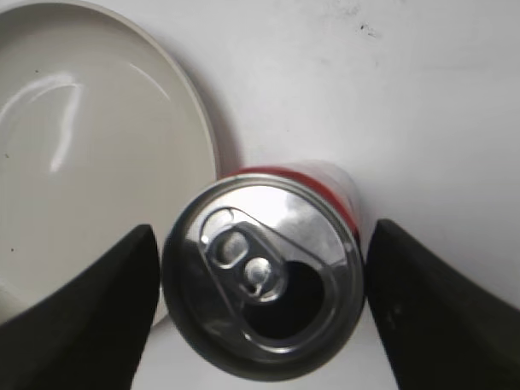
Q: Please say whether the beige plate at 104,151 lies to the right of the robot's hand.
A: No
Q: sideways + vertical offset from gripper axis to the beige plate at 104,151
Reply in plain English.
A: Aligning the claw with the beige plate at 104,151 in the gripper's own frame takes 10.0 centimetres to the left and 2.8 centimetres down.
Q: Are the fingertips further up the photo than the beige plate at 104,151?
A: No.
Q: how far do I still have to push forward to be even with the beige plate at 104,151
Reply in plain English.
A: Measured along the approach axis, the fingertips are short of the beige plate at 104,151 by 15.5 centimetres.
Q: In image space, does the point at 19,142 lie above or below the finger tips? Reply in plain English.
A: The point at 19,142 appears above the finger tips in the 2D image.
